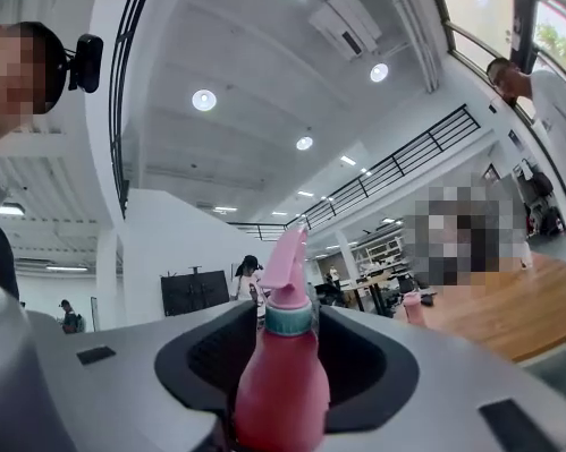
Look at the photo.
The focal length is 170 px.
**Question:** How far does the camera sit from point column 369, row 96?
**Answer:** 3.47 m

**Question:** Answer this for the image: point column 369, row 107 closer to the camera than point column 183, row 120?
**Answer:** nope

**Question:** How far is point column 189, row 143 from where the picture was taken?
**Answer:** 3.71 m

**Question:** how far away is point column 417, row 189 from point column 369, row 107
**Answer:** 2.54 m

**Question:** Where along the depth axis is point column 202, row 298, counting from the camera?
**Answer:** 2.78 m

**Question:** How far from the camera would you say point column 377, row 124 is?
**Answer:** 4.14 m

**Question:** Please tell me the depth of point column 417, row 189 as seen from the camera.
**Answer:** 3.35 m

